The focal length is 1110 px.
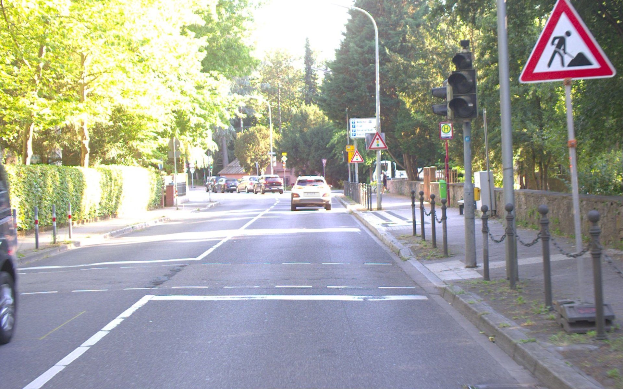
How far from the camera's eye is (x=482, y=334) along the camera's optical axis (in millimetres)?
11076

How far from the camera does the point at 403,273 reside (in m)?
18.1

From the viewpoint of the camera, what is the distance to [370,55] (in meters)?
72.0

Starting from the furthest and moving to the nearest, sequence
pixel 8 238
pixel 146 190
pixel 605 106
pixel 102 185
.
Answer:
pixel 146 190, pixel 102 185, pixel 605 106, pixel 8 238

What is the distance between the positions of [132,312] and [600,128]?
52.0ft

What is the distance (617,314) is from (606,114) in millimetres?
15285

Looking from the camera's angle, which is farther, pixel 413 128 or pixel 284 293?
pixel 413 128

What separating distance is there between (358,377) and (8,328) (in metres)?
3.86

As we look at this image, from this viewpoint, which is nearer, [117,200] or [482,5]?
[482,5]

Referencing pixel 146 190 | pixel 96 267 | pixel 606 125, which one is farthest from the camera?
pixel 146 190

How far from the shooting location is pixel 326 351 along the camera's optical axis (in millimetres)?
9917

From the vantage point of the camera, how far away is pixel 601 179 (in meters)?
35.3

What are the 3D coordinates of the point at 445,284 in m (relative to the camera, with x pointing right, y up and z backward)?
(1.93, -1.33, -15.83)

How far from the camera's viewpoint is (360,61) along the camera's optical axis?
73.2 metres

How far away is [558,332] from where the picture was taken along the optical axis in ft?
33.0

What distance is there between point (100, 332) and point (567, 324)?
457 cm

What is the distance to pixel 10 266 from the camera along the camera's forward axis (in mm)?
10371

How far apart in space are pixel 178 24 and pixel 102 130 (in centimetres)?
1162

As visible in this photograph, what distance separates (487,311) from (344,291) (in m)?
3.49

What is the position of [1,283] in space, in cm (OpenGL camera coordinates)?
(-277, -83, -999)

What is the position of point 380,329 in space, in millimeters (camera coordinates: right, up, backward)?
(724, -1408, -11336)

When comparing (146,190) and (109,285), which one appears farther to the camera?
(146,190)

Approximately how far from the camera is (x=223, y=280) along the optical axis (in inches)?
649
